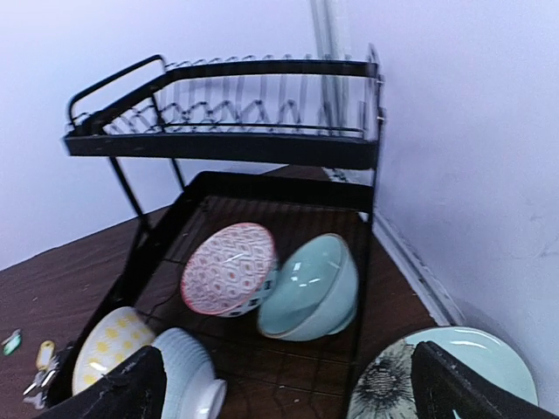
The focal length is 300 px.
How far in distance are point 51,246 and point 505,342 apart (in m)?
0.799

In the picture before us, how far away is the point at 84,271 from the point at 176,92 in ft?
1.161

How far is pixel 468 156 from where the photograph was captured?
260mm

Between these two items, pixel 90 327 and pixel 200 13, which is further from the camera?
pixel 200 13

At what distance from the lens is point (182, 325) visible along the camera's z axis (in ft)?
1.100

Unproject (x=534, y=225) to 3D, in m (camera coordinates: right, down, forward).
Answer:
(0.218, 0.016, 0.192)

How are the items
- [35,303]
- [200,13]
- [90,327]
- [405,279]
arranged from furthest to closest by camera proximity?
[35,303] > [200,13] > [405,279] > [90,327]

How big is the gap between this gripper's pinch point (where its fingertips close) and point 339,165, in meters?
0.103

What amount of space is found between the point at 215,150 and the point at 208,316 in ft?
0.805

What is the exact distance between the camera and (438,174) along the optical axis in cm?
32.0

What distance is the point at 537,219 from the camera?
18.8 cm

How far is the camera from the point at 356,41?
398 millimetres

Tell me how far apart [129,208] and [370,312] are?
45.9cm

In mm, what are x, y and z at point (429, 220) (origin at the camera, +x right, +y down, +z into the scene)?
(197, 18, 367)

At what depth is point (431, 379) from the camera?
75mm

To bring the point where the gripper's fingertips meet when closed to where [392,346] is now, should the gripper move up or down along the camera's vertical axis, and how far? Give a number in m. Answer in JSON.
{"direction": "down", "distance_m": 0.086}

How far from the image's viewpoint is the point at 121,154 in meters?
0.191

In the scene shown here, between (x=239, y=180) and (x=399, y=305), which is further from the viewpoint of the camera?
(x=239, y=180)

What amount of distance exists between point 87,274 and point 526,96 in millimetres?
630

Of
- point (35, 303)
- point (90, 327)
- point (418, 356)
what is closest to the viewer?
point (418, 356)

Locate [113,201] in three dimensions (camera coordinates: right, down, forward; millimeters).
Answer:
(-321, -11, 500)

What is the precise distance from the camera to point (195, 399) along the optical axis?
0.635 feet

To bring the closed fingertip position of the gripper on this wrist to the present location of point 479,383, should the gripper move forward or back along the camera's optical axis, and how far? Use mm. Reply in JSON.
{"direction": "back", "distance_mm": 33}

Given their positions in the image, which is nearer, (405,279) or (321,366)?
(321,366)

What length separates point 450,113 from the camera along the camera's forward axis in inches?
10.48

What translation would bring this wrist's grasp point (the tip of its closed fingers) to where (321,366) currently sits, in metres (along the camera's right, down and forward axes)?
(0.038, 0.109, 0.183)

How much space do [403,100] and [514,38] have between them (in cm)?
19.1
